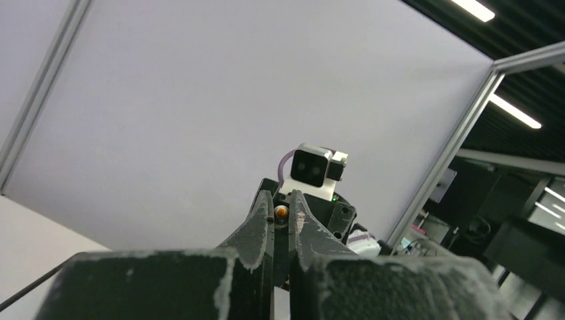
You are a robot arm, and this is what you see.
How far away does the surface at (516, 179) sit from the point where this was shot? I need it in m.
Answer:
about 4.311 metres
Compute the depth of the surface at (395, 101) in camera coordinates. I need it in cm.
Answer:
about 78.4 centimetres
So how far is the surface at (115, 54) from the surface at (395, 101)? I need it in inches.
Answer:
about 29.5 inches
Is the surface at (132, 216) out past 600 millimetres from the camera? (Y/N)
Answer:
Y
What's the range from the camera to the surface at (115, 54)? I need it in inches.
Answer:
about 29.1 inches
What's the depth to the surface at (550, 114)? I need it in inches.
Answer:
about 119.3 inches
